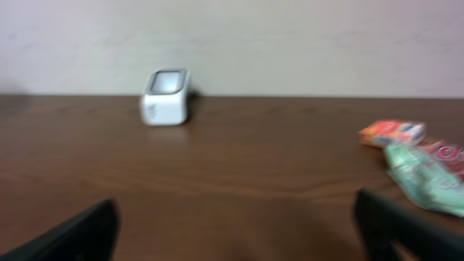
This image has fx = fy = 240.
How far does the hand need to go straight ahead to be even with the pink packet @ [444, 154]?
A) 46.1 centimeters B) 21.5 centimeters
B
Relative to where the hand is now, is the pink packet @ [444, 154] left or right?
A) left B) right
B
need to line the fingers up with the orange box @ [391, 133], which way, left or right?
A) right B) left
A
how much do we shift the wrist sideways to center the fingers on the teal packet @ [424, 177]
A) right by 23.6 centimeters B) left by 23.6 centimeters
A
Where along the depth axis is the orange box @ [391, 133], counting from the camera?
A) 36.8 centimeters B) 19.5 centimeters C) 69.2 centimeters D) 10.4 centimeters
A
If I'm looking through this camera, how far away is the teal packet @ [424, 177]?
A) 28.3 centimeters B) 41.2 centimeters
A
